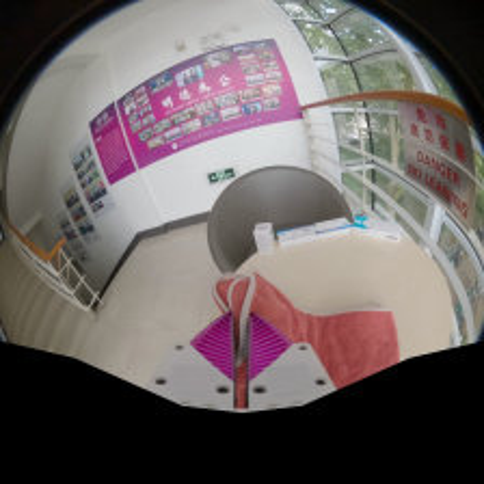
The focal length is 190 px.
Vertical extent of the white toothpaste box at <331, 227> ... 2.2 cm
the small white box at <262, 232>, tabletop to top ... 7.6 cm
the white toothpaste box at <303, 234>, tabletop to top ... 2.3 cm
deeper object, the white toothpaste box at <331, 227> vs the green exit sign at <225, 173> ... the green exit sign
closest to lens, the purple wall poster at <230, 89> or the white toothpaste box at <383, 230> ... the white toothpaste box
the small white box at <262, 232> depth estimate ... 49.6 cm
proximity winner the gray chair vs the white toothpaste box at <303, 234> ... the white toothpaste box
